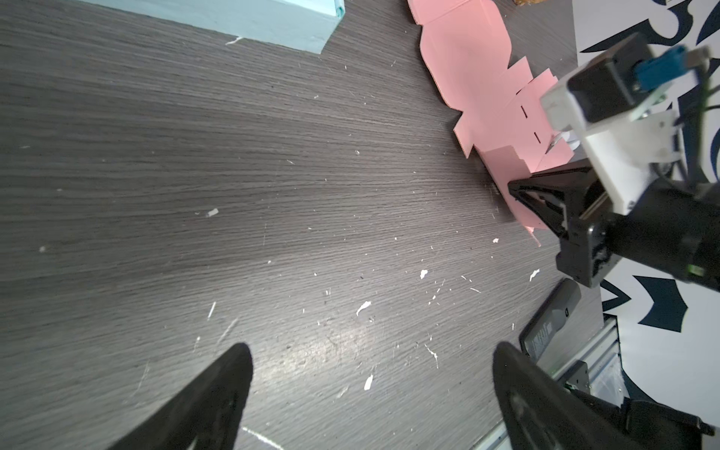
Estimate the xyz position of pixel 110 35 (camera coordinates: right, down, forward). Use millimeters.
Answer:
(-145, -93, 140)

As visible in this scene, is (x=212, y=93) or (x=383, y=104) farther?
(x=383, y=104)

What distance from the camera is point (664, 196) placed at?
0.162 metres

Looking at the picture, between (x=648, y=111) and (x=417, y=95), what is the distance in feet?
0.582

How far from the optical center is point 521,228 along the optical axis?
374mm

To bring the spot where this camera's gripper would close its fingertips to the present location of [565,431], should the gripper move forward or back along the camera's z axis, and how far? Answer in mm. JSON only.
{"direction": "back", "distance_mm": 33}

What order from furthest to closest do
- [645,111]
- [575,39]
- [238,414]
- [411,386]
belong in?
[575,39], [411,386], [645,111], [238,414]

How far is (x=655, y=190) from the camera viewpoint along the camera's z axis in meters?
0.166

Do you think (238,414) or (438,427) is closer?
(238,414)

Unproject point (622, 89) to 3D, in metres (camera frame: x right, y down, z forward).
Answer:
(0.144, -0.067, 0.143)

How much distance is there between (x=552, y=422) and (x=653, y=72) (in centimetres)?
18.4

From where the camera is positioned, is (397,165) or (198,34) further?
(397,165)

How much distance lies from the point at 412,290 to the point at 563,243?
0.432 ft

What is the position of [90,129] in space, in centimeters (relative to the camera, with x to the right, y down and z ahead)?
(-14.9, -4.2, 13.4)

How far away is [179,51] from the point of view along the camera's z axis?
0.516 feet

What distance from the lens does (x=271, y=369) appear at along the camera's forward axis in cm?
17.5

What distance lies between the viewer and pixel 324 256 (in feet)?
0.662

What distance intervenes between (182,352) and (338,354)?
10.6 centimetres

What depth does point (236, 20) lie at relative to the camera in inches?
6.44

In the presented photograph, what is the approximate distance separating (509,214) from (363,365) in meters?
0.275

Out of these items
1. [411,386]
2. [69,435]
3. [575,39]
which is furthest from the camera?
[575,39]

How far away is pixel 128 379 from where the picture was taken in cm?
13.6

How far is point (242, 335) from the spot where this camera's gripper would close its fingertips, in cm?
11.4

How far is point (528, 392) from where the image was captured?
0.074 metres

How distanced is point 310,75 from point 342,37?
51 millimetres

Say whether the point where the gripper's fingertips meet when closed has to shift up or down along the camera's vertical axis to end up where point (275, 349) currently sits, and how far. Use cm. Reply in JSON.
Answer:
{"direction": "down", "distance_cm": 3.8}

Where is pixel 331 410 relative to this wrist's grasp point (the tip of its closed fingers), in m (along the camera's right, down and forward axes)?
(-0.029, 0.093, 0.103)
